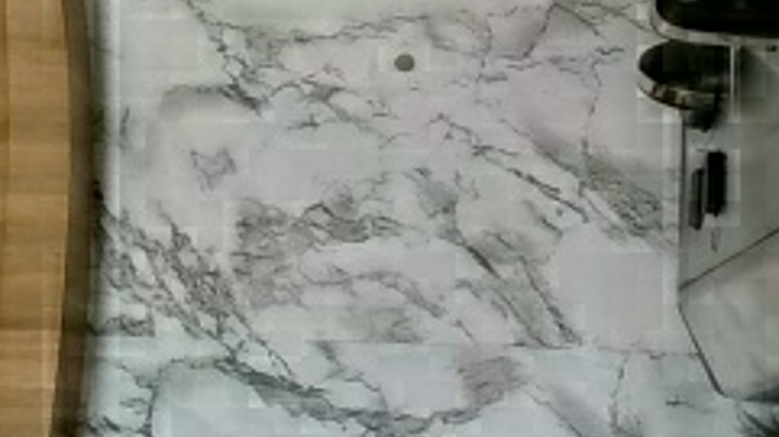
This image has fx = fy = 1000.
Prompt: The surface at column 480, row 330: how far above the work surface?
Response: About 0.0 centimetres.

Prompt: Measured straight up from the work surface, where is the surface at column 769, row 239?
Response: About 9.5 centimetres.

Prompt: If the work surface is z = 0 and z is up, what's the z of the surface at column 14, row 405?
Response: About 1.8 centimetres.

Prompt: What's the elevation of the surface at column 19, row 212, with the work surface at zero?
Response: About 1.8 centimetres.

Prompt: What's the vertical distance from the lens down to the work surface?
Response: About 29.0 centimetres.

